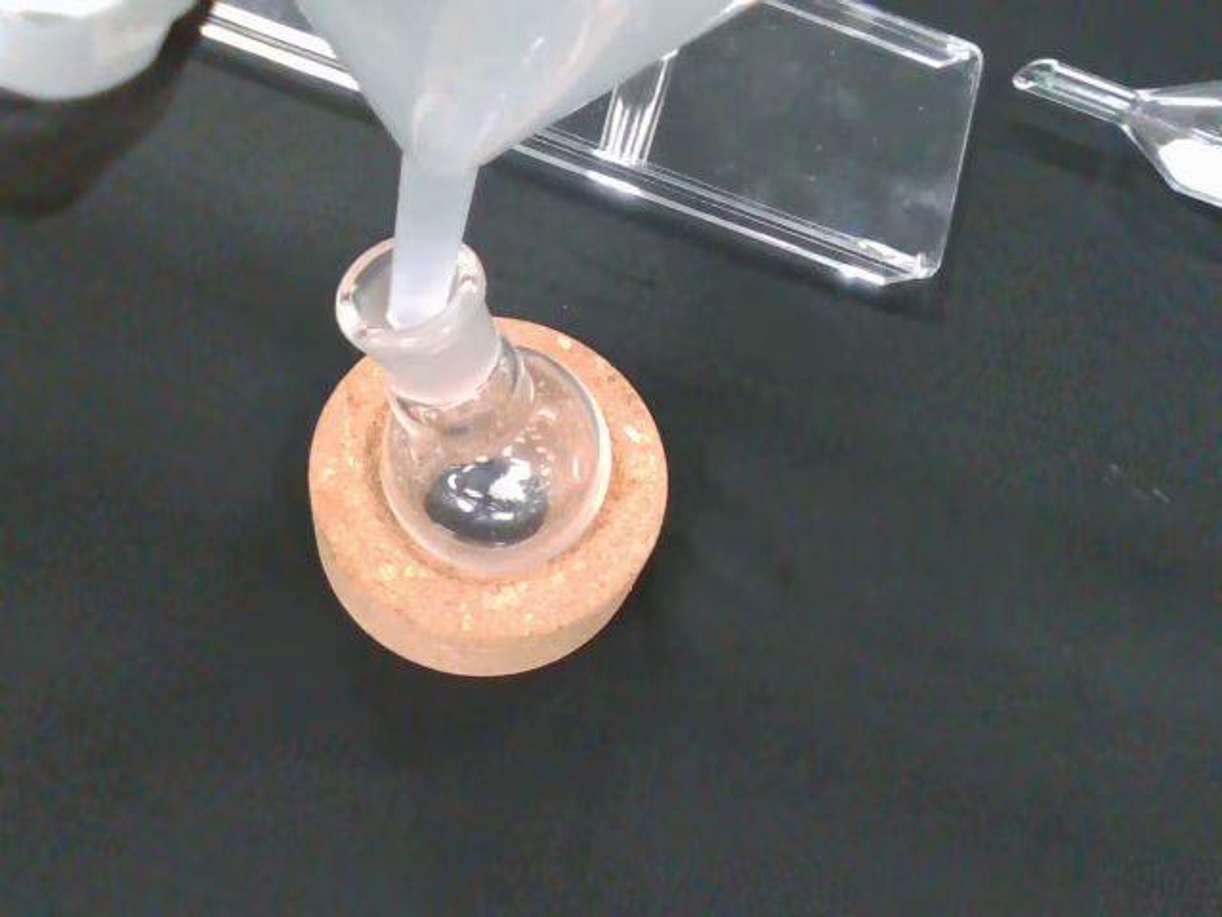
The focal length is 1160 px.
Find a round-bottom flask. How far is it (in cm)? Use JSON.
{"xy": [493, 444], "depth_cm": 23.5}
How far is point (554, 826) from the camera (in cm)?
25.2
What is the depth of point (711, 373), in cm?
31.0
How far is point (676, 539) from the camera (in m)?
0.287
